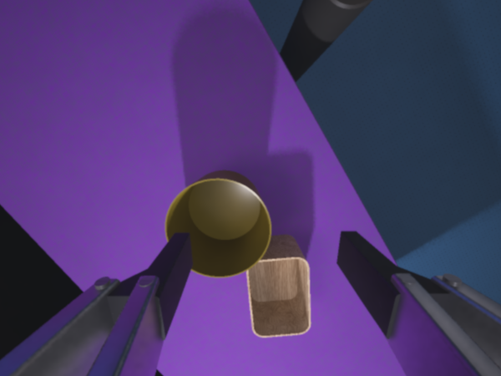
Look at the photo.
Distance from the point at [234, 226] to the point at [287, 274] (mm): 136
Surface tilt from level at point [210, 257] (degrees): 88
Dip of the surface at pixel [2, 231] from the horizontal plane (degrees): 90
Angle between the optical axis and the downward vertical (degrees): 13
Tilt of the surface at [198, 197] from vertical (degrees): 90
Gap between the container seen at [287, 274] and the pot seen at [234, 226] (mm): 9
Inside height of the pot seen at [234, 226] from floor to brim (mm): 97
